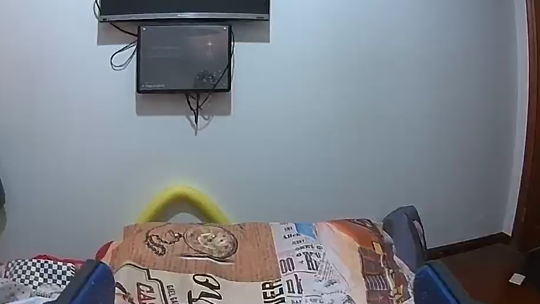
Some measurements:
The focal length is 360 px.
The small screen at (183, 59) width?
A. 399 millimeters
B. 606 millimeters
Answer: A. 399 millimeters
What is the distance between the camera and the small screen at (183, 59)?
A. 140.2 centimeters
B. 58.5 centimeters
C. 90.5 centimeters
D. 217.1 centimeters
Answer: A. 140.2 centimeters
